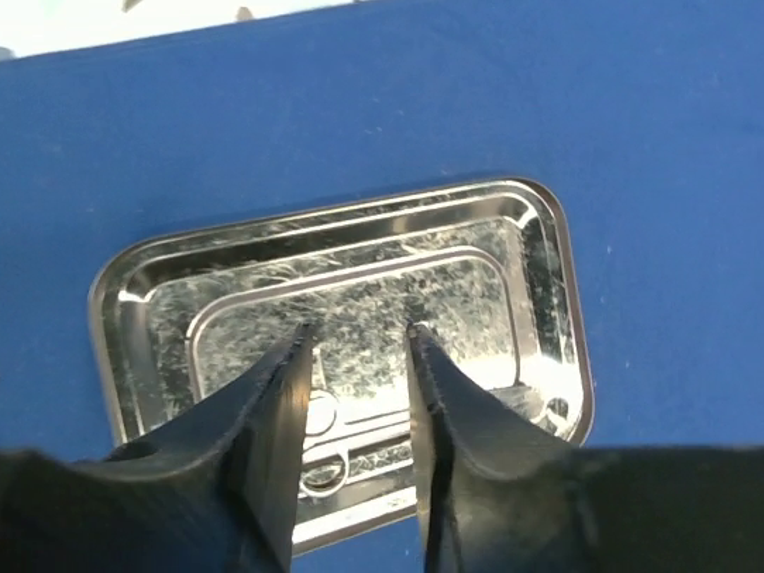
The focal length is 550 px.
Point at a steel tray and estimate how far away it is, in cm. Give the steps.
Pixel: (468, 261)
Edges: (317, 211), (372, 527)
Size in the image = √((372 - 317)² + (527 - 211)²) = 321 px
Real size ≈ 16.7 cm
Distance from the camera = focal length × real size / size in the image = 550 × 16.7 / 321 = 28.6 cm
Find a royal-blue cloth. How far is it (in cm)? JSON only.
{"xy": [658, 86], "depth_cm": 33.7}
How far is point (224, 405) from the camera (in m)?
0.090
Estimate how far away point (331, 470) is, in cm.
28.0
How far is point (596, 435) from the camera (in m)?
0.325
